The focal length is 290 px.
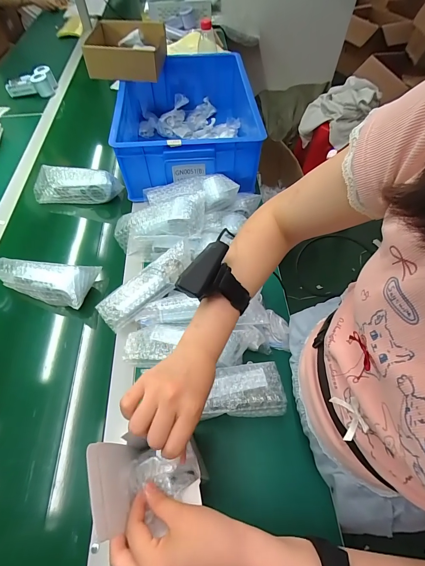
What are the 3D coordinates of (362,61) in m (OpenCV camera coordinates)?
(1.044, -1.545, 2.039)

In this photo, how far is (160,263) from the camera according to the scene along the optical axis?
55.7 centimetres

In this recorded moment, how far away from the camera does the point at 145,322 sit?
1.820 ft

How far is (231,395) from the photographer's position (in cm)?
43.1

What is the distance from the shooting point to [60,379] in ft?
3.14

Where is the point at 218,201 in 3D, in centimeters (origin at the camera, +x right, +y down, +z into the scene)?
(1.4, -17.6, 63.2)

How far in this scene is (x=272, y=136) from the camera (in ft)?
5.23

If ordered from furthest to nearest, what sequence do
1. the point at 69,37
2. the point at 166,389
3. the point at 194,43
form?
1. the point at 69,37
2. the point at 194,43
3. the point at 166,389

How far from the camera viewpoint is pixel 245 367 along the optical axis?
46.8 cm

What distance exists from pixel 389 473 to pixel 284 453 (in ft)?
0.69

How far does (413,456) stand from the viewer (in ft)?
0.68

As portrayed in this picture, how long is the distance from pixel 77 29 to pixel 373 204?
1848 mm

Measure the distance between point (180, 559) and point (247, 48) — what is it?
168.0cm

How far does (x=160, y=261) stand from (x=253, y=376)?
26.9 centimetres

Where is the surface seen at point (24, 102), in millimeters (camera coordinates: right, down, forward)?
(-683, -659, 1066)

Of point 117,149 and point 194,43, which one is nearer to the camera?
point 117,149

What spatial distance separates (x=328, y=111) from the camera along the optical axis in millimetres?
1252

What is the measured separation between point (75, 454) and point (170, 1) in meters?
1.50

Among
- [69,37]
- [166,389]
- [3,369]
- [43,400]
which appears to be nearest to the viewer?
[166,389]

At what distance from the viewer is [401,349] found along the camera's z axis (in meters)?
0.21

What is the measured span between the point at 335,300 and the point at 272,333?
13.6 centimetres

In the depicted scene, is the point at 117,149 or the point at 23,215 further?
the point at 23,215

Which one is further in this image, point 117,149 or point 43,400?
point 43,400
